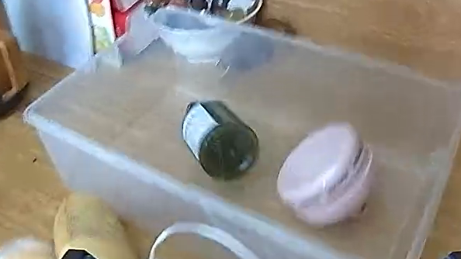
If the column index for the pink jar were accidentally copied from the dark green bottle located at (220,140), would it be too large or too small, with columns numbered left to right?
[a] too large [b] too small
[b] too small
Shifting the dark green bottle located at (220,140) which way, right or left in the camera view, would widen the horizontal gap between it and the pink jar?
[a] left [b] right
[a] left
